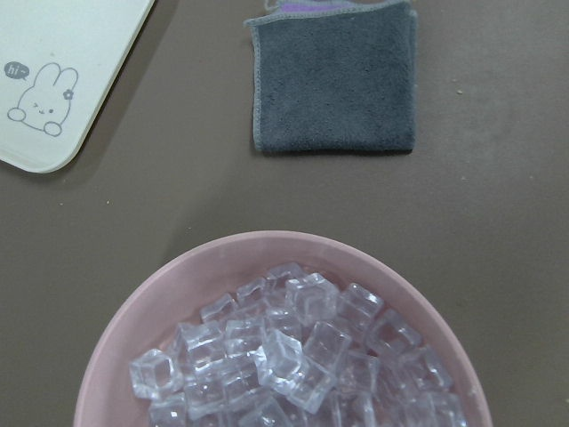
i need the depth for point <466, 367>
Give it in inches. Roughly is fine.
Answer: 8 inches
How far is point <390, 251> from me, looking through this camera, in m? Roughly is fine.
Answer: 0.30 meters
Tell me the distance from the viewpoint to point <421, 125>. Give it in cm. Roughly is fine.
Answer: 32 centimeters
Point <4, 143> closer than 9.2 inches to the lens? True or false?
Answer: false
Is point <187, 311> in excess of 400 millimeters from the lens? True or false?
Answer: false
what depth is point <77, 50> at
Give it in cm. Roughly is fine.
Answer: 37 centimeters
